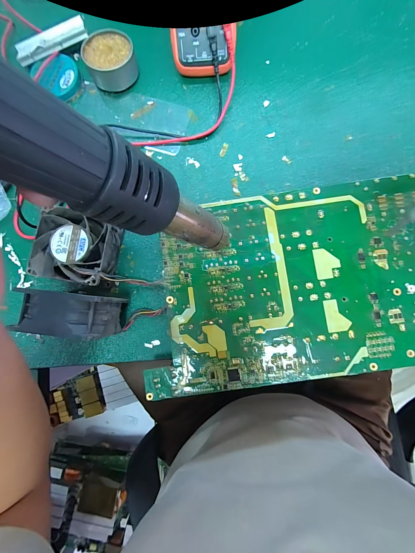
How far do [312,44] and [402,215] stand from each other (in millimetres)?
265

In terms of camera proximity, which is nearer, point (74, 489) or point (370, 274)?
point (370, 274)

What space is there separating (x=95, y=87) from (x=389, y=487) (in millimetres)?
573

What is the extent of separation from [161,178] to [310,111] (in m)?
0.31

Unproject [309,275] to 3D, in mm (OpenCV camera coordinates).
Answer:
(107, -1, 251)

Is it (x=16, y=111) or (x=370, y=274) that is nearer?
(x=16, y=111)

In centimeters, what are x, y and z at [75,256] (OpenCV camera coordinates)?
(-14.2, -2.1, 25.7)

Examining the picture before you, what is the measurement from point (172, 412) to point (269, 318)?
1.054ft

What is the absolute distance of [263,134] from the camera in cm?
30.8

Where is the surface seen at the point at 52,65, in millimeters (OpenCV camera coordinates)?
(-203, -277, 314)

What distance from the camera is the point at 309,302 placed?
0.810 feet

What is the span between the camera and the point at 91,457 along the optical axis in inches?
27.70

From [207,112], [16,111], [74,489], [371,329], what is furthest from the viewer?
[74,489]

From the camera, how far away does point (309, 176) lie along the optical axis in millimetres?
299

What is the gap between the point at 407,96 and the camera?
31.2 cm

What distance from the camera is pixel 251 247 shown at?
0.837 ft

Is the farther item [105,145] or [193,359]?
[193,359]

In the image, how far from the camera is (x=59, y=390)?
82.3 cm

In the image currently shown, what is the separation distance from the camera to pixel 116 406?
2.710 feet

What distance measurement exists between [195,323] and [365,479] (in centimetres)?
22.5

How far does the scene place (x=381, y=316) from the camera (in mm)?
243

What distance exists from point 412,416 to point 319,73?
0.69 metres

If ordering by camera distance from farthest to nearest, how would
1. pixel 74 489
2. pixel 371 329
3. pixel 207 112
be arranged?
pixel 74 489, pixel 207 112, pixel 371 329
